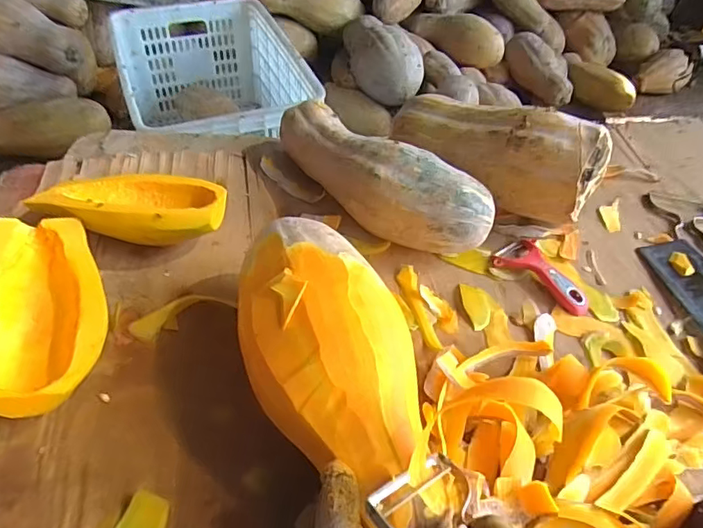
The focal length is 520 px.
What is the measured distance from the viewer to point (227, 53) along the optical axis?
1303mm

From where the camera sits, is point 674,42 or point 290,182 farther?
point 674,42

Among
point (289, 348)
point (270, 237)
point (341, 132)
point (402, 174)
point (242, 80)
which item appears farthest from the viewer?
point (242, 80)

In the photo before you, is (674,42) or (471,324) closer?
(471,324)

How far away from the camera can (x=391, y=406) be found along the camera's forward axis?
411 mm

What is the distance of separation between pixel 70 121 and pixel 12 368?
849mm

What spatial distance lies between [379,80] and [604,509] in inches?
42.34

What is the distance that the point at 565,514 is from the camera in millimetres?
442

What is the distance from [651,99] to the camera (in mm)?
1617

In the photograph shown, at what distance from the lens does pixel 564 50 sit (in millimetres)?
1661

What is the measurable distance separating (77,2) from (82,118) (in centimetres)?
39.8

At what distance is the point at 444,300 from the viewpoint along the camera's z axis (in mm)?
616

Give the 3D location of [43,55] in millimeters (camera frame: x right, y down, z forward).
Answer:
(-707, -477, 1183)

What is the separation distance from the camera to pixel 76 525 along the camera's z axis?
0.42 m

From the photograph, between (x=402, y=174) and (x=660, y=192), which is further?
(x=660, y=192)

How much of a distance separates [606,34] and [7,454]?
1.85 metres

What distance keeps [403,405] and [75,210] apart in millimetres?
413

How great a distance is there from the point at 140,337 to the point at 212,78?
3.177ft

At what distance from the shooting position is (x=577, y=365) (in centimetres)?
52.8

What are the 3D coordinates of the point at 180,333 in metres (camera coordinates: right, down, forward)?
(-0.185, 0.075, 0.559)

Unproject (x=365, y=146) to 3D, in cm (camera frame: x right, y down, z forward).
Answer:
(1.7, -14.5, 63.5)

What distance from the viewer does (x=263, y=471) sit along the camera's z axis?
47.0cm

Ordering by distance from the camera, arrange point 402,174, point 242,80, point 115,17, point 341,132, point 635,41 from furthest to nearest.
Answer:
point 635,41 > point 242,80 > point 115,17 > point 341,132 > point 402,174
